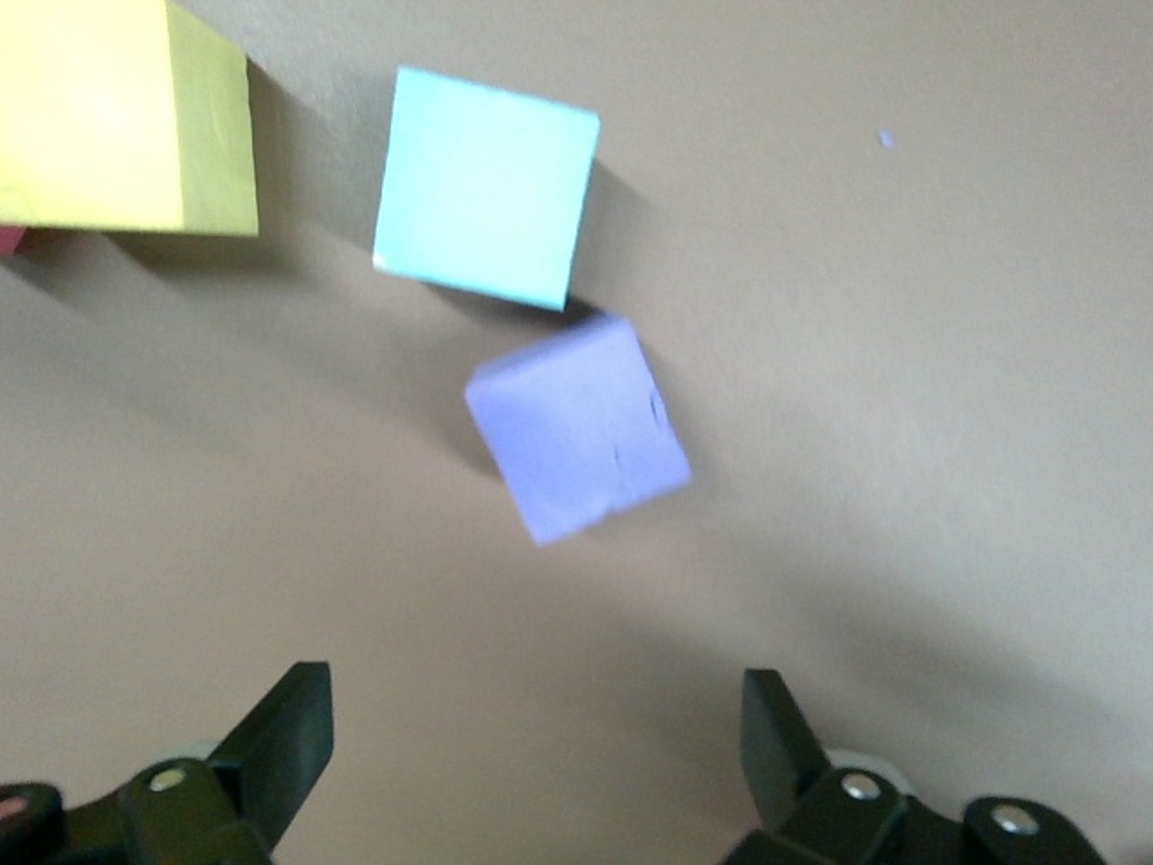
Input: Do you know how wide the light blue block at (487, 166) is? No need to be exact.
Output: Just about 6 centimetres.
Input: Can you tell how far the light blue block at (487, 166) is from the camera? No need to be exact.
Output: The depth is 21 centimetres.
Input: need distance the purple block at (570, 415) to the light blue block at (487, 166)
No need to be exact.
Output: Just about 8 centimetres.
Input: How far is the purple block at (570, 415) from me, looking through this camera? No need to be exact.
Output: The purple block at (570, 415) sits about 23 centimetres away.
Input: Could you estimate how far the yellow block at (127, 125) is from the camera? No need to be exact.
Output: About 20 centimetres.
